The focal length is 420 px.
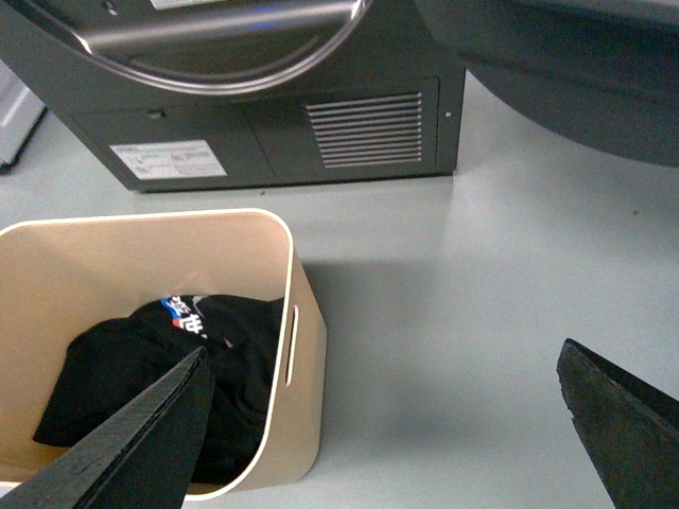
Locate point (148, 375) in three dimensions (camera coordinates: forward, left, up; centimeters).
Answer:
(53.3, 24.4, -14.8)

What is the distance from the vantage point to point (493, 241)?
0.620 meters

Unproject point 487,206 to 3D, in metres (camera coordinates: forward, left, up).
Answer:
(0.649, -0.226, 0.082)

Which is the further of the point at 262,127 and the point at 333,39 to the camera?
the point at 262,127

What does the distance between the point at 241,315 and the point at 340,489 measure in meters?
0.238

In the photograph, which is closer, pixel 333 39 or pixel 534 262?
pixel 333 39

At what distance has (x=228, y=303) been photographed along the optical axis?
544 millimetres

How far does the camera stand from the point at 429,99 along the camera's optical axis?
55.4 centimetres

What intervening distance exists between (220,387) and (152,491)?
0.478 m

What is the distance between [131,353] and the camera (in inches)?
21.67

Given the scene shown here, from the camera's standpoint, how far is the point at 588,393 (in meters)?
0.087

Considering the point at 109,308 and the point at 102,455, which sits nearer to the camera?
the point at 102,455

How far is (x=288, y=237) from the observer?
1.293 ft

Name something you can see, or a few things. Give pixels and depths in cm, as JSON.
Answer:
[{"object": "black garment", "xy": [139, 362], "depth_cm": 54.5}]

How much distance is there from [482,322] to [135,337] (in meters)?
0.465

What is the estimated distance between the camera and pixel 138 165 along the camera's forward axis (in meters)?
0.708

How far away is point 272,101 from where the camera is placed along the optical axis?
57.4cm

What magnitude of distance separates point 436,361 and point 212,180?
0.475 metres
